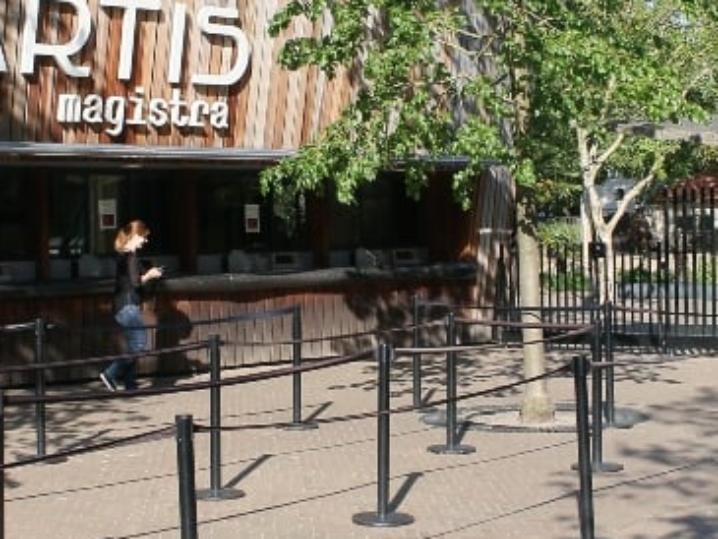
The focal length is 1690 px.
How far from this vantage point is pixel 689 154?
2483 centimetres

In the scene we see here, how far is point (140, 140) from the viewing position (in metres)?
17.6

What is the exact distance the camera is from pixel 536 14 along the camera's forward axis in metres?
13.8

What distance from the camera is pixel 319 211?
20.9 m

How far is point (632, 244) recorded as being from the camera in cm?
2919

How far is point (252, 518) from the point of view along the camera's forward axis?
10.6m

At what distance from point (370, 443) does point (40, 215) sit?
19.0 ft

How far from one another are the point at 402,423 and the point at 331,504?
3651 millimetres

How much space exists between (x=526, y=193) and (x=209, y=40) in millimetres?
4820

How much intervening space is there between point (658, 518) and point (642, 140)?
13360 mm

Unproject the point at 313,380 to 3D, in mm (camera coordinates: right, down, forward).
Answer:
(-493, 1219, 18774)

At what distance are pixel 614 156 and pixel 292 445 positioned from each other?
14852 mm

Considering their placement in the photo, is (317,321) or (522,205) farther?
(317,321)

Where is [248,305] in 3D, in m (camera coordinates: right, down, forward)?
(-1.25, 0.41, 19.47)

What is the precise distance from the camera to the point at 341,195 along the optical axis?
1469cm

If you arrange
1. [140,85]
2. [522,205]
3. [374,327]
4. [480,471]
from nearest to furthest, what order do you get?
[480,471] < [522,205] < [140,85] < [374,327]

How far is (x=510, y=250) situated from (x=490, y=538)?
13.4m

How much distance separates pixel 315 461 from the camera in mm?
12734

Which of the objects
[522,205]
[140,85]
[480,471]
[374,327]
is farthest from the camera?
[374,327]

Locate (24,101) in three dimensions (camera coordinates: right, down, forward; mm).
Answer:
(-3251, -1643, 16563)

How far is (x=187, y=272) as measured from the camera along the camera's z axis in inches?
753

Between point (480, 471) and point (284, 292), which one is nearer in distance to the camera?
point (480, 471)

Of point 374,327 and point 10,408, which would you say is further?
point 374,327
